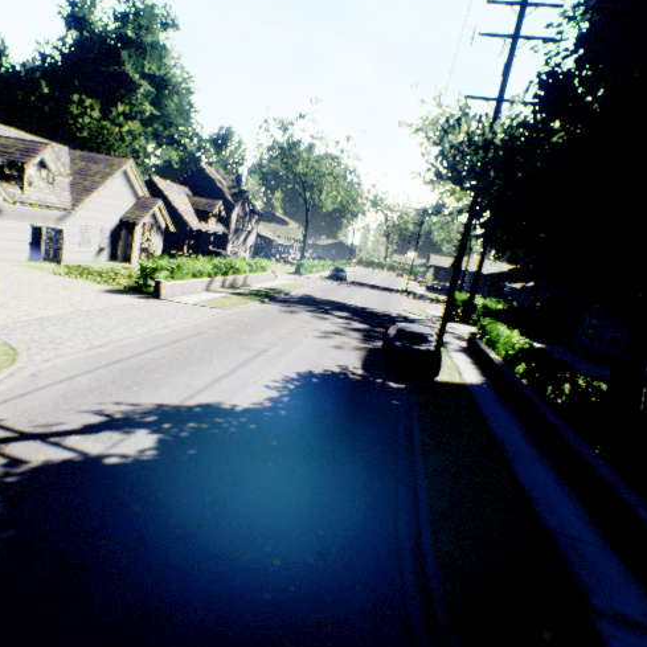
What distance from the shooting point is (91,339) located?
41.0ft

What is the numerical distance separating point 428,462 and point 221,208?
44316mm

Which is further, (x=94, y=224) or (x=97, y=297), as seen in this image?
(x=94, y=224)

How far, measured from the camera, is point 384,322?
1096 inches

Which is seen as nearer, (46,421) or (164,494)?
(164,494)

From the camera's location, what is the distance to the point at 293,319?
22.6 m

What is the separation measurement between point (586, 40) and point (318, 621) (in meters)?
11.0

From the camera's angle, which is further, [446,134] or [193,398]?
[446,134]

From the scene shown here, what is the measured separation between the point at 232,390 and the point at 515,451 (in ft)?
23.4

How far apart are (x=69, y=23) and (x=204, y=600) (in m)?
86.8

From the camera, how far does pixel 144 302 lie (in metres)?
19.4

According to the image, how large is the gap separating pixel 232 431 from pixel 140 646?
4780mm

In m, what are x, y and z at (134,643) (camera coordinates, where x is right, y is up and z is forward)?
(-1.84, -3.11, 4.03)

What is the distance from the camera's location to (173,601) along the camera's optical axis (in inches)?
180

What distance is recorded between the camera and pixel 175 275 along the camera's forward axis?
2321 centimetres

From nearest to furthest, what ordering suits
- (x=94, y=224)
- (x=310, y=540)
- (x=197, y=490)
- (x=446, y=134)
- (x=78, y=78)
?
(x=310, y=540) → (x=197, y=490) → (x=446, y=134) → (x=94, y=224) → (x=78, y=78)

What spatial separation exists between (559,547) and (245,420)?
6.12m

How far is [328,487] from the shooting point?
7.53 metres

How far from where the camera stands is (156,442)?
302 inches

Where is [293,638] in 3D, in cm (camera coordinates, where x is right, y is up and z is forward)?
(-33, -333, 451)

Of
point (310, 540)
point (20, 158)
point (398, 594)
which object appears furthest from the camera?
point (20, 158)

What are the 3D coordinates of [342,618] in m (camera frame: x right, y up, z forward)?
(0.20, -3.36, 4.90)

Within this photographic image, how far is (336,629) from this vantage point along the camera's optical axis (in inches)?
187
